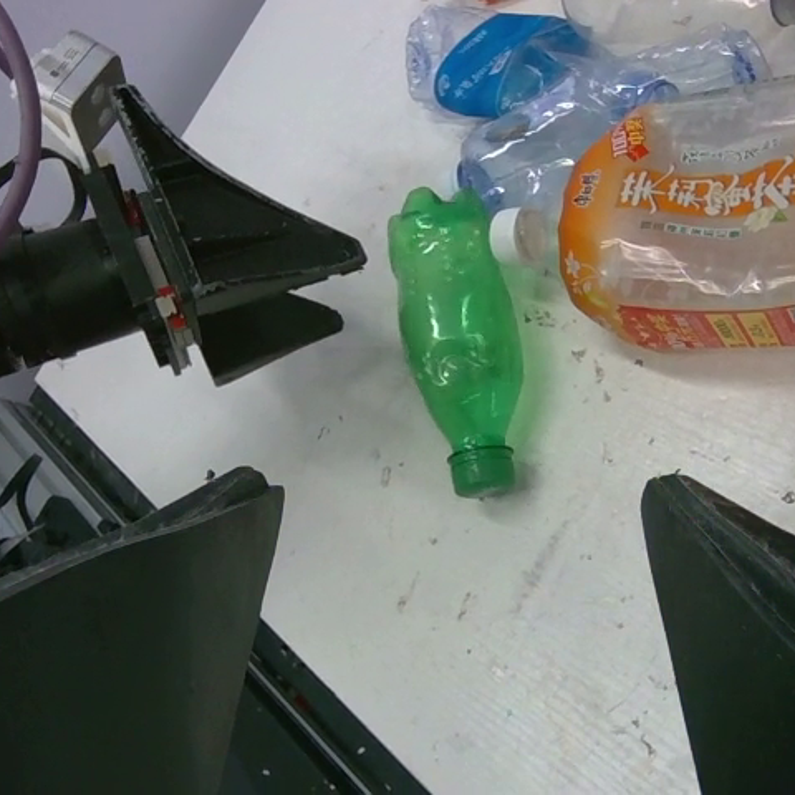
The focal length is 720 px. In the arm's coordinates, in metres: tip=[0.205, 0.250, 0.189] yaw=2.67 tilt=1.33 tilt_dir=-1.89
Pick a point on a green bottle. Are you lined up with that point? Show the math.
Green bottle: pixel (461, 340)
Where the gripper would land if lowered straight down: (700, 598)
Offset right in the picture ≈ -0.088 m
Offset up in the picture ≈ 0.124 m
Picture right, in the arm's axes = (cos(yaw), sin(yaw)) = (cos(2.67), sin(2.67)) = (-0.891, 0.454)
Picture up, in the arm's axes = (-sin(yaw), cos(yaw)) = (-0.454, -0.891)
Move = offset right * picture right + offset up * picture up = -0.088 * (-0.891, 0.454) + 0.124 * (-0.454, -0.891) = (0.022, -0.150) m
Goal = tip + move = (0.205, 0.250) + (0.022, -0.150) = (0.227, 0.100) m
Length of the move = sqrt(0.022^2 + (-0.150)^2) = 0.152 m
Lined up (within 0.02 m)? 0.152 >= 0.02, so no
